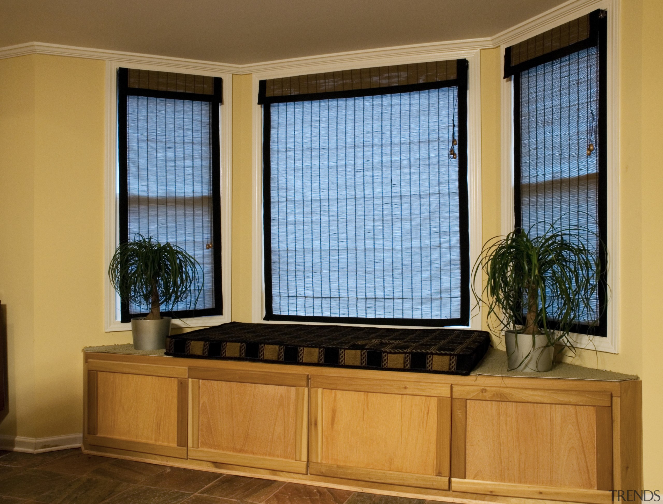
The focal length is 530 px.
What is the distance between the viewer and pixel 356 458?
2.68 meters

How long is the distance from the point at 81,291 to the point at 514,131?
113 inches

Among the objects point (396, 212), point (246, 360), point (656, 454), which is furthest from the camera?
point (396, 212)

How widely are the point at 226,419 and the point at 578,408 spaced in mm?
1775

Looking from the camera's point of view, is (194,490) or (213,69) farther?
(213,69)

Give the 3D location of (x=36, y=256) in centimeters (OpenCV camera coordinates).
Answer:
(-184, 3, 332)

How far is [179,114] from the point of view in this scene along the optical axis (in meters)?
3.65

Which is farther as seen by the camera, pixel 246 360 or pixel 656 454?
pixel 246 360

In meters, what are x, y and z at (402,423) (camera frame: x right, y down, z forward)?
(0.35, 0.84, 2.61)

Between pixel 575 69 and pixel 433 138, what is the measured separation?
2.98ft

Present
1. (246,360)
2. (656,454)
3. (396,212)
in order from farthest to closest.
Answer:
(396,212) → (246,360) → (656,454)

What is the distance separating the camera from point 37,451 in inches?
129

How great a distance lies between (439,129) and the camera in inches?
134

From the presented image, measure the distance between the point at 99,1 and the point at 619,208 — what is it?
9.47 ft

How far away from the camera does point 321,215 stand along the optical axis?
3631 millimetres

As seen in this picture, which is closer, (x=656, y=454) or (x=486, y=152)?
(x=656, y=454)

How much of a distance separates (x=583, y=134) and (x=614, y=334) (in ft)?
3.40

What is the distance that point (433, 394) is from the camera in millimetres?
2570

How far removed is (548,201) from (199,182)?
7.43 feet

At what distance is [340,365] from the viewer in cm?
272

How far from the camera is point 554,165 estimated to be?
2920mm

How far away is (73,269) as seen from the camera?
134 inches

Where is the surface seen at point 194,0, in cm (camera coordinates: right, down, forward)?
(-74, -135, 286)
